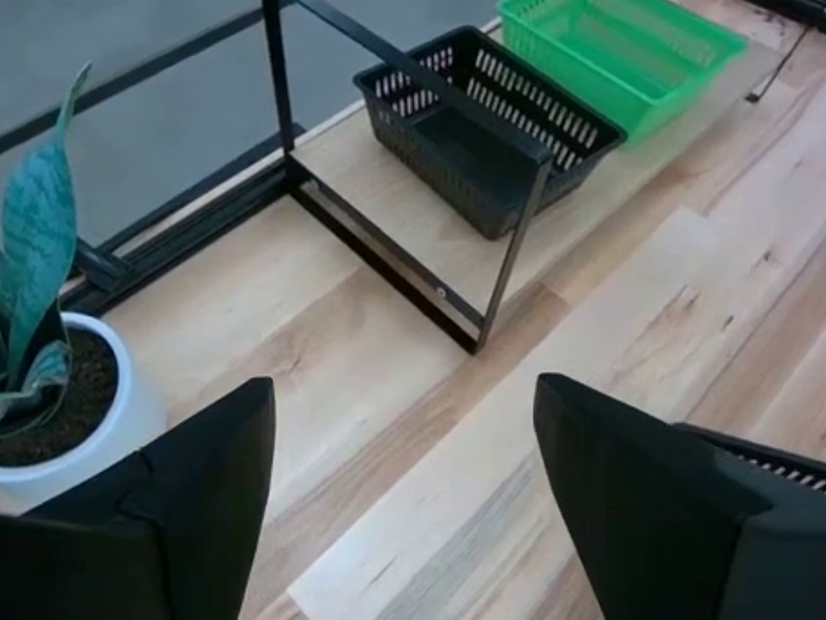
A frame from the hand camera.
- What is the vertical displacement of the black basket at pixel <559, 120> from the gripper axis in the gripper's frame?
- Up by 35 mm.
- do i go right to grab the black basket at pixel <559, 120>?
- Yes.
- Find the depth of the black basket at pixel <559, 120>.
- About 407 mm.
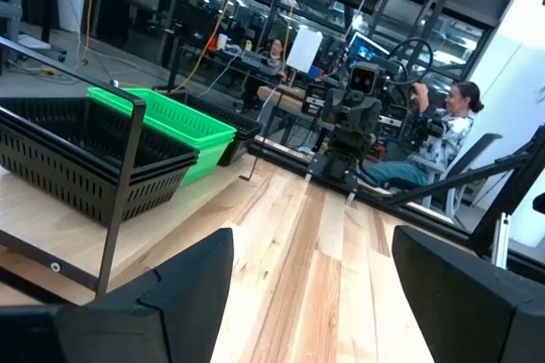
- do i go right to grab the green basket at pixel <191, 127>?
- No.
- Find the depth of the green basket at pixel <191, 127>.
- About 469 mm.
